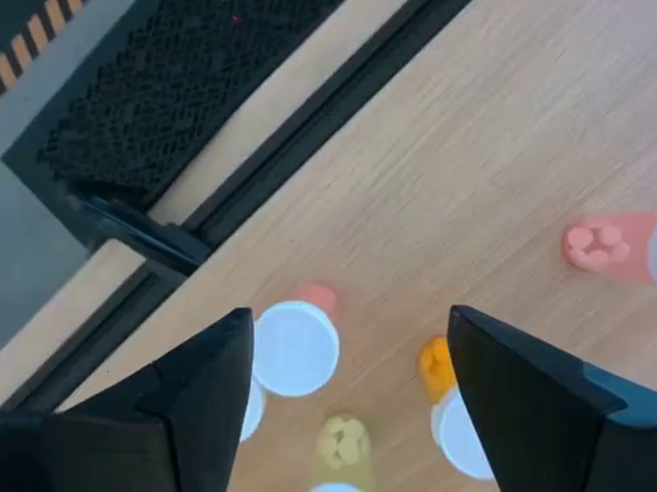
Looking at this photo, what's the depth of point [82, 347]? Reply in plain English. -> The camera is 8.7 in from point [82, 347].
Judging from the image, how far is point [138, 78] from point [474, 250]? Reply in plain English. -> Best guess: 18.7 in.
What's the as-the-crow-flies distance from point [297, 187] to point [512, 92]? Reply in plain English. -> About 3.6 in, straight-line.
Need depth of point [474, 250] from the camera. Reply in plain English. -> 7.1 in.
